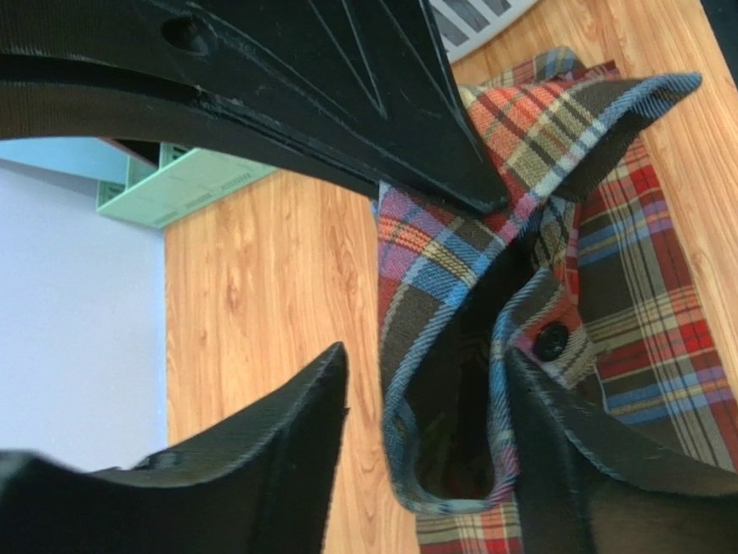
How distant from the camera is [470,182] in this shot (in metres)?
0.13

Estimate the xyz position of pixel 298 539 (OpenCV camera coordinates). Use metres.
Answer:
(-0.012, 0.044, 0.094)

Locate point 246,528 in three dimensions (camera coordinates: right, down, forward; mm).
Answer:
(-15, 31, 68)

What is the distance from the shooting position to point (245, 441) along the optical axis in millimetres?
85

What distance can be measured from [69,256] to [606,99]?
0.76 metres

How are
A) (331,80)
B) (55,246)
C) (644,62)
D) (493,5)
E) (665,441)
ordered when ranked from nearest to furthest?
(331,80)
(665,441)
(644,62)
(493,5)
(55,246)

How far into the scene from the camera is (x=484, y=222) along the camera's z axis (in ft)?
0.44

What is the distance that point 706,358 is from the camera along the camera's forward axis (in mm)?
317

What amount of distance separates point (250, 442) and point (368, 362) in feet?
1.44

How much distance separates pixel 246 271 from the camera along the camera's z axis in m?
0.68

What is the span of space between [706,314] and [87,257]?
0.72m

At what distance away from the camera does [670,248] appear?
34.3 centimetres

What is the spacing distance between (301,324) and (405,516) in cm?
22.7

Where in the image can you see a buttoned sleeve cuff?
(476, 401)

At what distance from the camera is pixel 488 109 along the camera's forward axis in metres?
0.14

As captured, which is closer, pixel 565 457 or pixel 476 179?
pixel 565 457

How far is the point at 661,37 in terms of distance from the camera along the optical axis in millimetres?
386

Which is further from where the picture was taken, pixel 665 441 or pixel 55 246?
pixel 55 246
